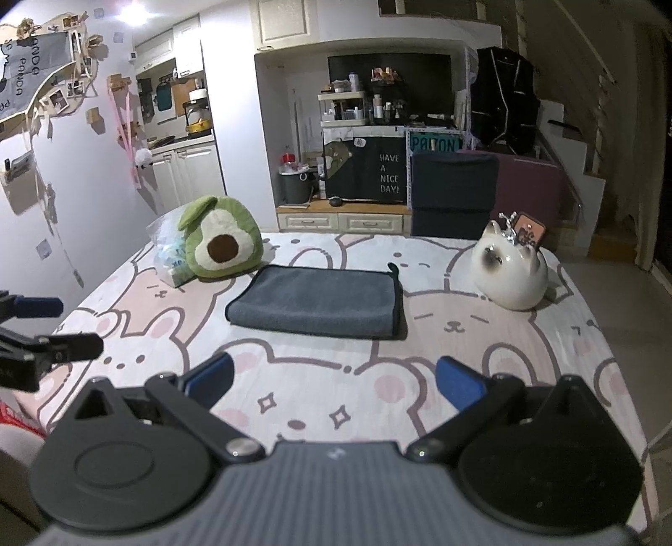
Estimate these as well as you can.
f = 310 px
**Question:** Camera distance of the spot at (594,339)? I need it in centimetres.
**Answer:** Approximately 40.1 cm

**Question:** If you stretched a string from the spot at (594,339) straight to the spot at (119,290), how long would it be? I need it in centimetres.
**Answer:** Approximately 104.1 cm

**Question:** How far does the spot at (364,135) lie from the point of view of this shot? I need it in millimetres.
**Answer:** Approximately 1982 mm

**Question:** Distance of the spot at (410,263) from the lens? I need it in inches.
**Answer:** Approximately 25.4 in

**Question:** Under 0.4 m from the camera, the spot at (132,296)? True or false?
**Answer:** False

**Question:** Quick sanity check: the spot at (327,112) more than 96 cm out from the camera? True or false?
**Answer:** True

